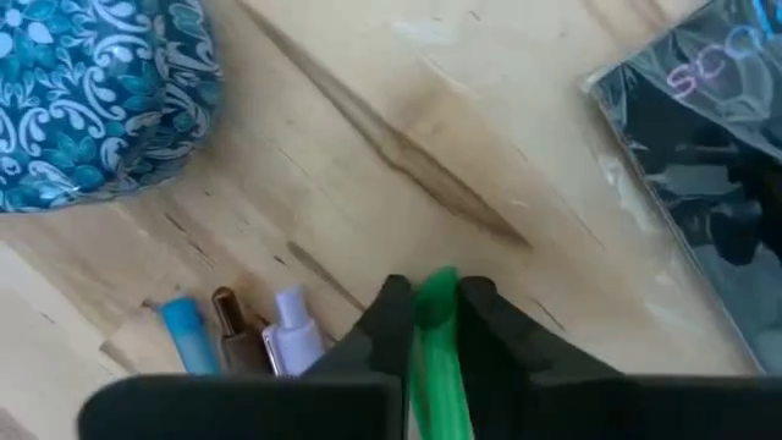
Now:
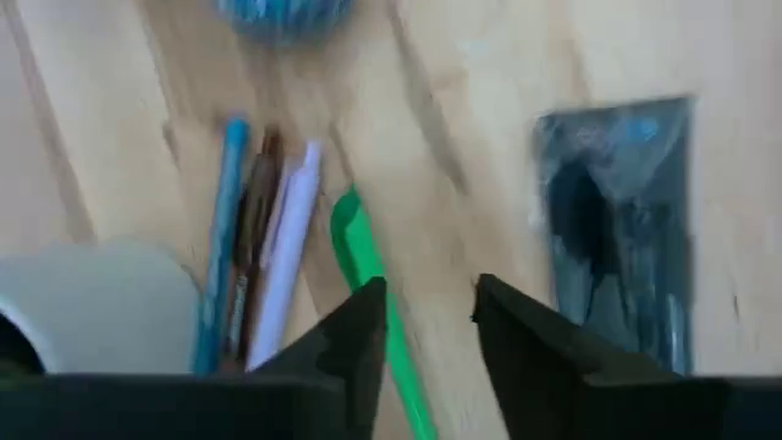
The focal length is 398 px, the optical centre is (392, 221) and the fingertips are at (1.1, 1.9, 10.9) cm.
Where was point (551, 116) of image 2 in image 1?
[613, 73]
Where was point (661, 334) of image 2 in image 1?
out of view
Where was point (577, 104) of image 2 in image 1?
[643, 34]
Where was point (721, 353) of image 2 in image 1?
out of view
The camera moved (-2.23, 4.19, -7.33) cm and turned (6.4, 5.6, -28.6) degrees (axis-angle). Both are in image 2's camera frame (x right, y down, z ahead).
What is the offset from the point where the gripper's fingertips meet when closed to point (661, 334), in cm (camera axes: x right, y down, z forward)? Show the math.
Same point in image 1: out of view, so can't triangulate
Depth by eye ≈ 16.3 cm
Right of the camera ≈ 11.2 cm
Down from the camera ≈ 4.7 cm
From the fingertips = (right, down, depth) - fingertips = (11.2, 4.7, 16.3) - (1.1, 1.9, 10.9) = (10.1, 2.8, 5.4) cm
Between the fingers? no
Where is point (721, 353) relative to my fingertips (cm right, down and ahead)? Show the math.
Same point in image 1: out of view, so can't triangulate
Depth by eye ≈ 17.1 cm
Right of the camera ≈ 14.3 cm
Down from the camera ≈ 5.7 cm
From the fingertips = (right, down, depth) - fingertips = (14.3, 5.7, 17.1) - (1.1, 1.9, 10.9) = (13.2, 3.8, 6.2) cm
Between the fingers? no
